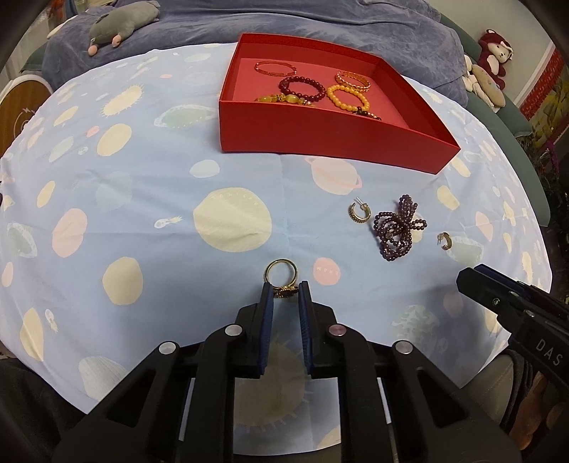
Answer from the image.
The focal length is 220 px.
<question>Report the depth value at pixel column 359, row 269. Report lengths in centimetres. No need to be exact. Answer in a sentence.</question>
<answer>Measured from the camera, pixel column 359, row 269 is 14 centimetres away.</answer>
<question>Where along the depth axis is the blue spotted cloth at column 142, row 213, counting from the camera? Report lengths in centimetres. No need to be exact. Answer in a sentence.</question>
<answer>The blue spotted cloth at column 142, row 213 has a depth from the camera of 13 centimetres.</answer>
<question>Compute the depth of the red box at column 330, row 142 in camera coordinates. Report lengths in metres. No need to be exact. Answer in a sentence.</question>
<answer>From where the picture was taken, the red box at column 330, row 142 is about 0.17 metres away.</answer>
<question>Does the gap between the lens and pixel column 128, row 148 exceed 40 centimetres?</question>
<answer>nope</answer>
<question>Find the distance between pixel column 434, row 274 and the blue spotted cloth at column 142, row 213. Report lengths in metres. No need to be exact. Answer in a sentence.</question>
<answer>As the crow flies, pixel column 434, row 274 to the blue spotted cloth at column 142, row 213 is 0.24 metres.</answer>
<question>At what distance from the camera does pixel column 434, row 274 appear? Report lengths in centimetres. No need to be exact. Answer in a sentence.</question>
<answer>The camera is separated from pixel column 434, row 274 by 15 centimetres.</answer>
